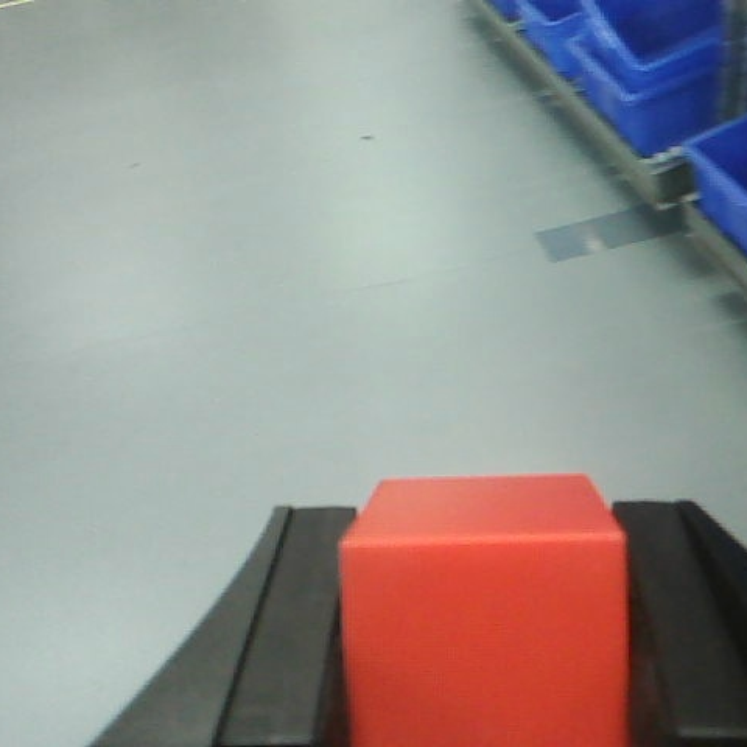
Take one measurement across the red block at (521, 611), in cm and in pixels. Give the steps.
Real size ~ 3.6 cm
Endpoints: (343, 611), (626, 611)
Size in the image = 626 - 343 = 283 px
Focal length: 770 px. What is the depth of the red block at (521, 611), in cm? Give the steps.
Distance = focal length * real size / size in the image = 770 * 3.6 / 283 = 9.8 cm
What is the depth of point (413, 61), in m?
2.753
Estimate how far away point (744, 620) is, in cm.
9.0
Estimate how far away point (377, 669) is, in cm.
10.0
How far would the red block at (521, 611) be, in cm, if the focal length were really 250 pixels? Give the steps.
Distance = focal length * real size / size in the image = 250 * 3.6 / 283 = 3.2 cm
